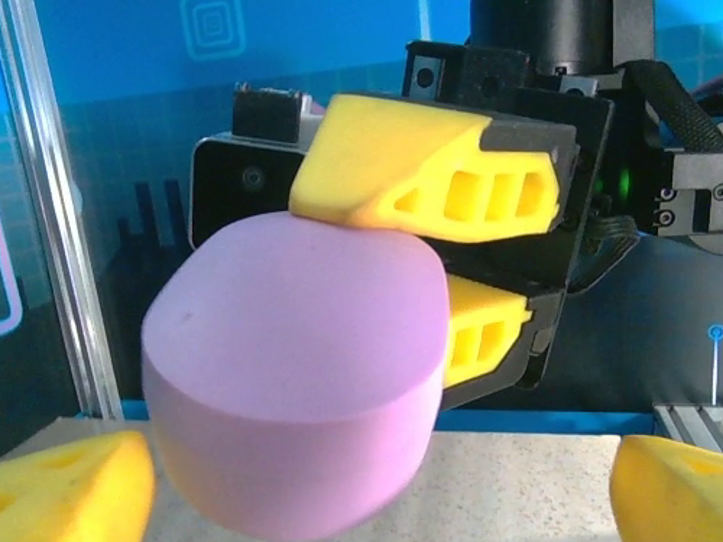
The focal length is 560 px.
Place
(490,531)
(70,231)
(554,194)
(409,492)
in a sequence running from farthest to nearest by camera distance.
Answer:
(70,231)
(409,492)
(490,531)
(554,194)

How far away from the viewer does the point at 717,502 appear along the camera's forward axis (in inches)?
2.86

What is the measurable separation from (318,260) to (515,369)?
86 millimetres

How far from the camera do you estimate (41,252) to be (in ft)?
2.44

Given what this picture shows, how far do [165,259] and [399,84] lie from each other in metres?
0.38

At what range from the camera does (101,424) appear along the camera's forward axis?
2.420ft

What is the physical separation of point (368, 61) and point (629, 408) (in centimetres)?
49.1

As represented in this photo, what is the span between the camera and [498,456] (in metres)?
0.57

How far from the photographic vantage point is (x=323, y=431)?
0.06 metres

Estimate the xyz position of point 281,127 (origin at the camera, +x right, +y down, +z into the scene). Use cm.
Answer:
(-2.8, -4.9, 19.3)

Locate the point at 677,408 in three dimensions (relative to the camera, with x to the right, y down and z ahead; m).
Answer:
(0.349, 0.152, 0.614)

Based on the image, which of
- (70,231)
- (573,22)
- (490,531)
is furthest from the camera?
(70,231)

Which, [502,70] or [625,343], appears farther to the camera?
[625,343]

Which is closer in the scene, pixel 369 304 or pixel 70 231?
pixel 369 304

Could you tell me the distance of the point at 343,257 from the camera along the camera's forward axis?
83mm

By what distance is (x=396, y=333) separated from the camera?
0.226 feet

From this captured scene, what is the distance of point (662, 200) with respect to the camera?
0.21 metres

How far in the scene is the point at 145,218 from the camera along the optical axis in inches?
29.10

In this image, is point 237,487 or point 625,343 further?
point 625,343

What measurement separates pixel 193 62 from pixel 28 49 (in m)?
0.22

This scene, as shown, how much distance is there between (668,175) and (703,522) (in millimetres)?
164

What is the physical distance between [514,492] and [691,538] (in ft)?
1.56

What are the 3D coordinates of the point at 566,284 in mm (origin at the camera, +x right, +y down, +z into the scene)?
(57, 4, 156)
